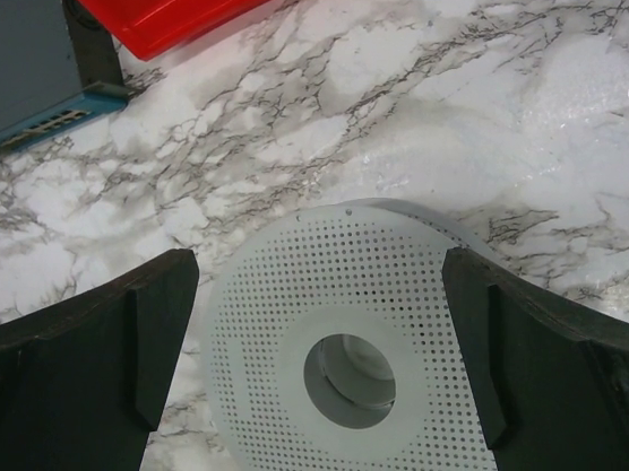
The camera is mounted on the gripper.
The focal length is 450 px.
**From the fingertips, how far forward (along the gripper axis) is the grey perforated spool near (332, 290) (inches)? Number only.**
1.6

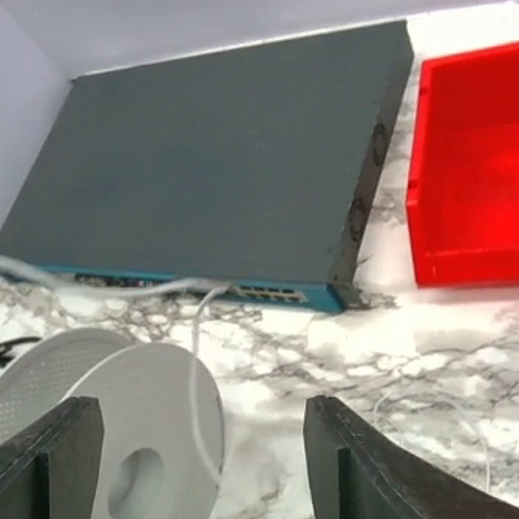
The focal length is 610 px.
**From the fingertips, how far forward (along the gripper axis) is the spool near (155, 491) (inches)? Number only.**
4.5

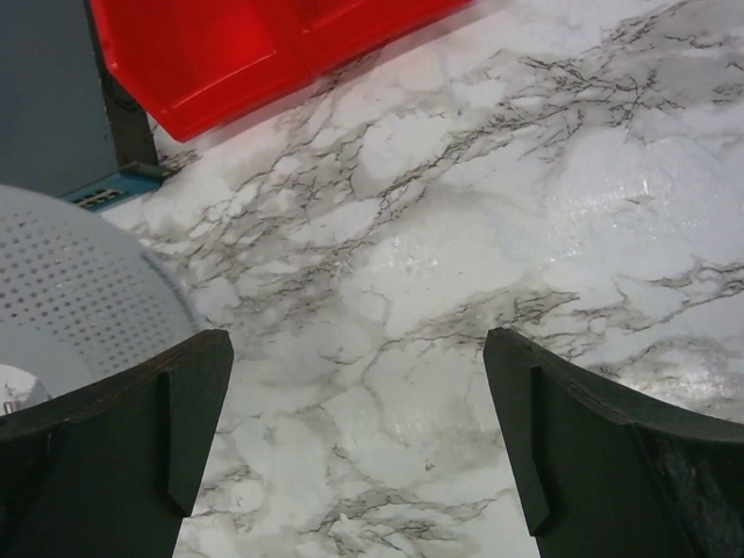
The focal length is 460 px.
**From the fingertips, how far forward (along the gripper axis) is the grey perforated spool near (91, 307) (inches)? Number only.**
1.6

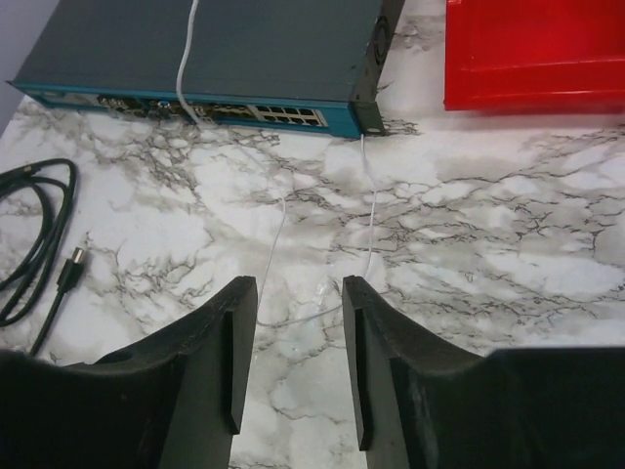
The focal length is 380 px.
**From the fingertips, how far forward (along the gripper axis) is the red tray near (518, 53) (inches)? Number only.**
8.2

